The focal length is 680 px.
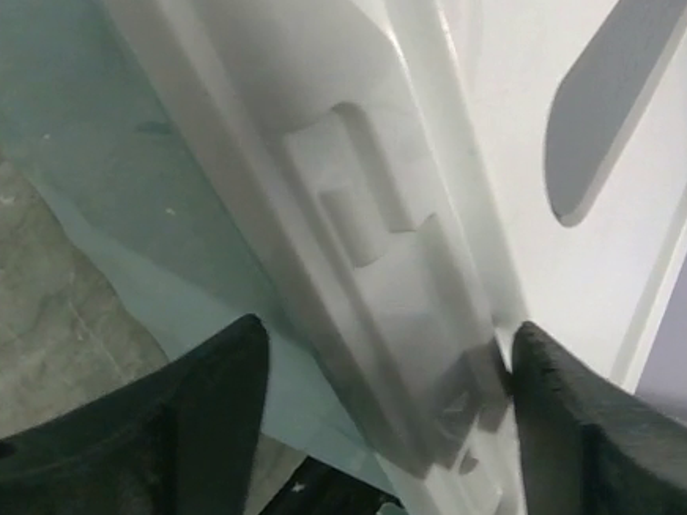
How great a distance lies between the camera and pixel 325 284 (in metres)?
0.103

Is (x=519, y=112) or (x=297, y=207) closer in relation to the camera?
(x=297, y=207)

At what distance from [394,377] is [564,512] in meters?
0.036

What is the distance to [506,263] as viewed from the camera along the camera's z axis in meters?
0.130

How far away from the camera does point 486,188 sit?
11.9 centimetres

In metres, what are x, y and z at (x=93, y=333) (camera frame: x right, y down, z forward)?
(-0.084, 0.026, 0.242)

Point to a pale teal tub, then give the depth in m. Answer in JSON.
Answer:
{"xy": [65, 104], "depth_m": 0.154}

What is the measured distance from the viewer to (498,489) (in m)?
0.154

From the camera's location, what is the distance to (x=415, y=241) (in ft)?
0.360

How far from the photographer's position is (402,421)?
4.85 inches

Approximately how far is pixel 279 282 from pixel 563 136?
0.277 feet

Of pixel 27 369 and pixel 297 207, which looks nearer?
pixel 297 207

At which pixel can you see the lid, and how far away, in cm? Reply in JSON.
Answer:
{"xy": [459, 73], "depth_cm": 11.1}

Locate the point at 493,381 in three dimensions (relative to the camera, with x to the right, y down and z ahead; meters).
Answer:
(0.031, 0.025, 0.137)

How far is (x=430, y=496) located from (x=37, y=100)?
124mm

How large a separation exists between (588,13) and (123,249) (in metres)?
0.143

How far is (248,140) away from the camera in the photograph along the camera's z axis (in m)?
0.091

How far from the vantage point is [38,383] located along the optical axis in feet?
0.753

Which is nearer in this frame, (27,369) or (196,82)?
(196,82)
